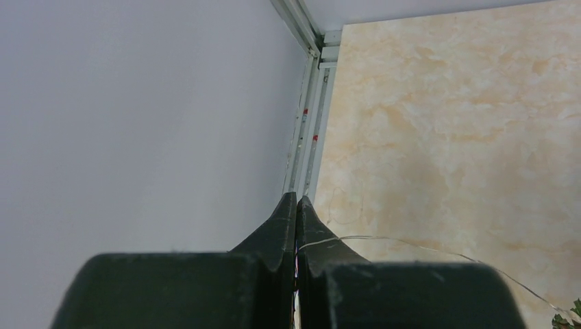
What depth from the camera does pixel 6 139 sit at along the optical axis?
0.179 meters

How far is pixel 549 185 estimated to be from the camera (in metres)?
0.327

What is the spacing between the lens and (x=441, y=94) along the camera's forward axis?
1.301ft

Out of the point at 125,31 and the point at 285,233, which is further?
the point at 125,31

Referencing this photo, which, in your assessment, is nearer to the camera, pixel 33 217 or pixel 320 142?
pixel 33 217

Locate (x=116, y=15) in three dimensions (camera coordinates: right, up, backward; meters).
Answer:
(-0.140, 0.117, -0.229)

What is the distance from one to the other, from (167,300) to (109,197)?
25.0cm

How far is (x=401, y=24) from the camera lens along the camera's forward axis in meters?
0.444

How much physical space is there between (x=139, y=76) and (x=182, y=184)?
4.42 inches

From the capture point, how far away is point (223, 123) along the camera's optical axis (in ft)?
1.173

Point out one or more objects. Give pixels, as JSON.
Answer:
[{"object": "thin wire", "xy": [410, 244]}]

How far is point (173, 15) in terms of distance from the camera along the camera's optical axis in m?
0.277

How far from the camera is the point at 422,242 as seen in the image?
14.36 inches

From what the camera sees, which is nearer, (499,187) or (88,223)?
(88,223)

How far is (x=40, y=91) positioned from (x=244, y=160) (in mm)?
239

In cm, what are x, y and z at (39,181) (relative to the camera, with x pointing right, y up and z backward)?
(-17.1, -1.2, -19.5)

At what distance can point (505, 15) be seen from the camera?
0.387 metres

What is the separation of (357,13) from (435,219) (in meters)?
0.328
